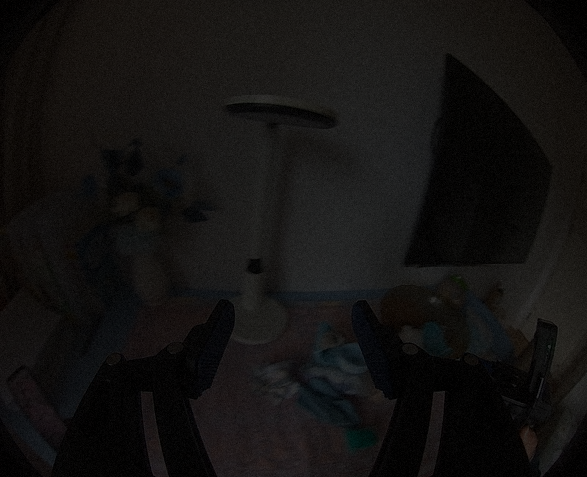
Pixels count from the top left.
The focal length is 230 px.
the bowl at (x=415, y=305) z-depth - 553 mm.
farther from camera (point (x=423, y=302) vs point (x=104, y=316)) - Point (x=423, y=302).
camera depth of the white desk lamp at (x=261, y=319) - 485 mm.
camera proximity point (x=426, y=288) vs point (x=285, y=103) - Point (x=285, y=103).
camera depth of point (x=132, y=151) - 350 mm.
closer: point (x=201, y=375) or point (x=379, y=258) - Point (x=201, y=375).
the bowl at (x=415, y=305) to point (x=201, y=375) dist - 632 mm.
